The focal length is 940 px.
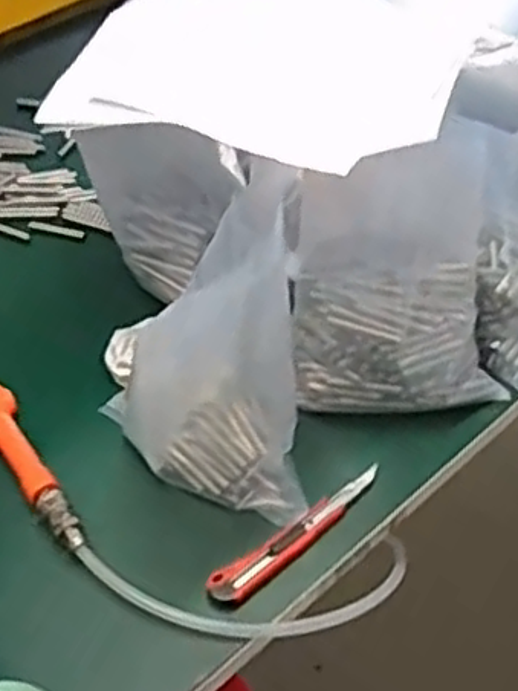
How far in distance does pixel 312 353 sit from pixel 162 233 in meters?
0.157

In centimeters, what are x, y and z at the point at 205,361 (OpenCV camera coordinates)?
(-3.6, 1.0, 63.0)

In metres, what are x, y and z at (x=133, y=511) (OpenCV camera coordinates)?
(-0.096, 0.127, 0.722)

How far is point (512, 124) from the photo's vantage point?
640 mm

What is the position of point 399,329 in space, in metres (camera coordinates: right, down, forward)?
(0.102, -0.012, 0.675)

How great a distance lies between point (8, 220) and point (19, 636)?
443mm

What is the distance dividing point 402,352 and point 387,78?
27.3 cm

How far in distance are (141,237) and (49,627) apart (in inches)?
12.26

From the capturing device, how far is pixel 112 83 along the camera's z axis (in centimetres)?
71.2

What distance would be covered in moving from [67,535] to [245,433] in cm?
14.3

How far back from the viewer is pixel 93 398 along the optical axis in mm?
771

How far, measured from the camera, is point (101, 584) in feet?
2.188

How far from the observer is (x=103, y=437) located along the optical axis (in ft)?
2.455

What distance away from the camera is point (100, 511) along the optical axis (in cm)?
72.3

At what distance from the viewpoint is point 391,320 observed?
2.214 feet

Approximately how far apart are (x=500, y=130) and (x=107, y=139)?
12.66 inches

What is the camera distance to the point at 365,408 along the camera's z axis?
28.60 inches

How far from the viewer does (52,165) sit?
1014mm
